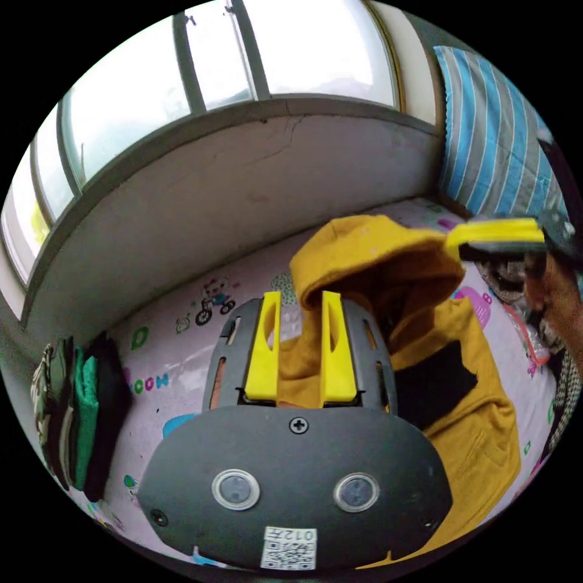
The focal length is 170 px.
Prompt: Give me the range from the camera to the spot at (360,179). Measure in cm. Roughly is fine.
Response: I'd say 60 centimeters.

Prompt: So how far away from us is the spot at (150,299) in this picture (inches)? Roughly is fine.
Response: Its depth is about 23 inches.

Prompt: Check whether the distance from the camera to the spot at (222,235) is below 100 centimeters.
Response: Yes

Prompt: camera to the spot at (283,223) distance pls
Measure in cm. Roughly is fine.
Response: Somewhere near 63 centimeters.

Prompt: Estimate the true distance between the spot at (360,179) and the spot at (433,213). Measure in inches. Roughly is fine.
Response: Straight line: 19 inches.

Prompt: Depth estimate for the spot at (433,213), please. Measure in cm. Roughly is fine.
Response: Looks like 67 centimeters.

